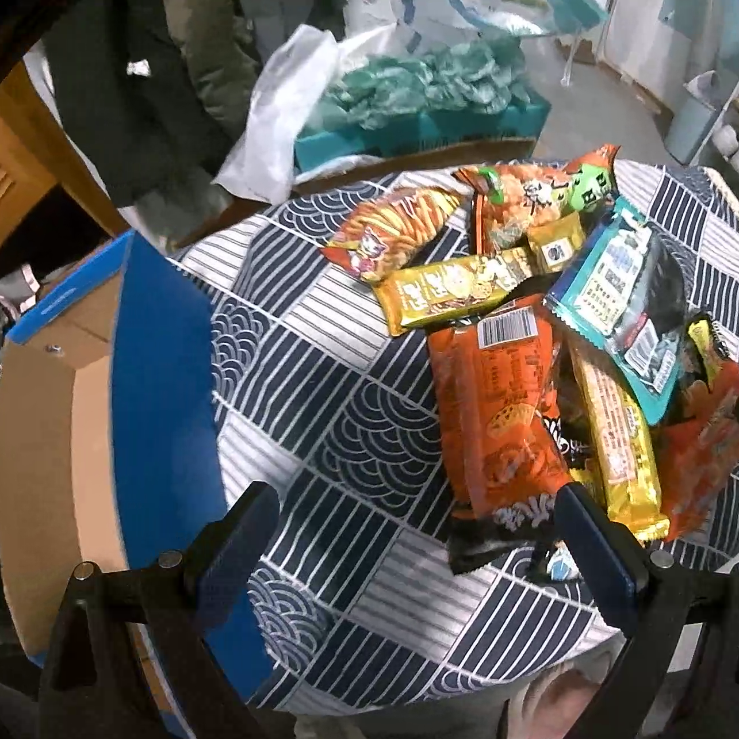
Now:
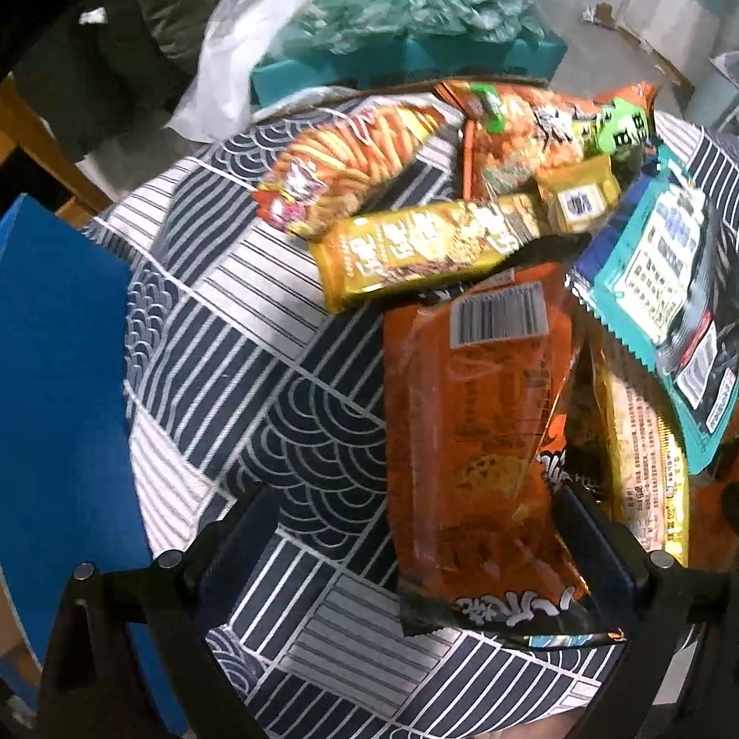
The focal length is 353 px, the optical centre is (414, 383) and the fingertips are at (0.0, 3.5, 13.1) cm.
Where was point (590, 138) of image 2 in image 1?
[564, 200]
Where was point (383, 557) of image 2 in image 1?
[435, 512]
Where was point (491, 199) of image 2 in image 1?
[497, 252]
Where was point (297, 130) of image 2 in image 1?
[348, 200]
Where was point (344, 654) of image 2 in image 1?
[405, 600]
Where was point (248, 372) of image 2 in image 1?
[329, 379]
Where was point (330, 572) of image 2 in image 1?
[394, 527]
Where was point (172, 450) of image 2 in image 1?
[265, 440]
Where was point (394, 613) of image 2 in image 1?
[445, 560]
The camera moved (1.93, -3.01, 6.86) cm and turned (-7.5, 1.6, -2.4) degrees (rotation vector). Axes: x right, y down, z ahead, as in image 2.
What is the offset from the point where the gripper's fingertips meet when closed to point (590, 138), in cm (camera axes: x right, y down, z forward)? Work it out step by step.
In image 1: (564, 200)
Lens distortion: too large to triangulate
Depth ≈ 13.6 cm
Right of the camera ≈ 9.3 cm
Down from the camera ≈ -13.0 cm
Offset = (right, down, depth) − fingertips = (9.3, -13.0, 13.6) − (0.0, 3.5, 13.1) = (9.3, -16.5, 0.5) cm
Would the fingertips close on that exact spot? no
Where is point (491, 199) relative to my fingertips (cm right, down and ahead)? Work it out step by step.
In image 1: (497, 252)
Lens distortion: too large to triangulate
Depth ≈ 15.7 cm
Right of the camera ≈ 3.8 cm
Down from the camera ≈ -9.3 cm
Offset = (right, down, depth) − fingertips = (3.8, -9.3, 15.7) − (0.0, 3.5, 13.1) = (3.8, -12.8, 2.6) cm
Would the fingertips close on that exact spot? no
